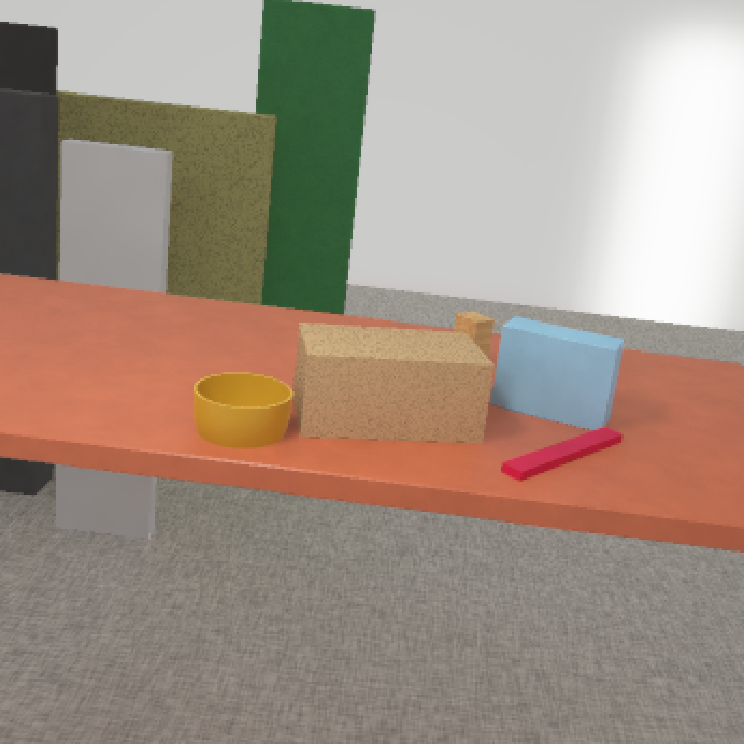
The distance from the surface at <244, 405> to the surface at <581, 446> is 16 inches.
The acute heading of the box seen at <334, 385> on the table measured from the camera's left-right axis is 9 deg.
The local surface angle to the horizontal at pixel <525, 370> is 90 deg.
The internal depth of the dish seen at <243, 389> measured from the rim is 2 inches.
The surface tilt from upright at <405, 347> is 90 deg.
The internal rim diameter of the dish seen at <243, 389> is 4 inches.
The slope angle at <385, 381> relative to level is 90 deg.
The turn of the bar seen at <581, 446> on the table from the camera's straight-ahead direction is 45 deg.
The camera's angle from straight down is 71 deg.
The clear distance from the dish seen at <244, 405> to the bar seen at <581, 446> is 9 inches.
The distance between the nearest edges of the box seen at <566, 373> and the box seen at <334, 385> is 2 inches.
